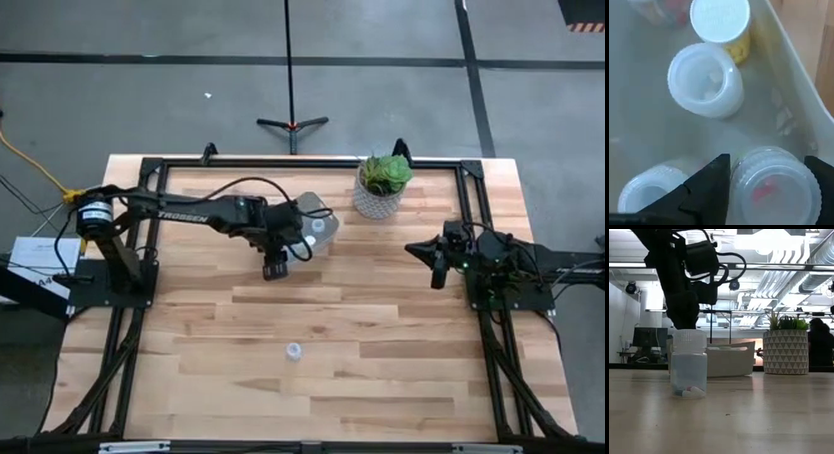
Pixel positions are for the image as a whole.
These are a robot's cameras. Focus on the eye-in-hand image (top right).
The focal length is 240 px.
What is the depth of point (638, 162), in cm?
16.8
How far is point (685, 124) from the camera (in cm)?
17.0
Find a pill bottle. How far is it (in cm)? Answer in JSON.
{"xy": [774, 198], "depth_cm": 8.5}
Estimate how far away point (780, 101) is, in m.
0.170
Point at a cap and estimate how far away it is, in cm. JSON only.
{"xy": [741, 191], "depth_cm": 8.5}
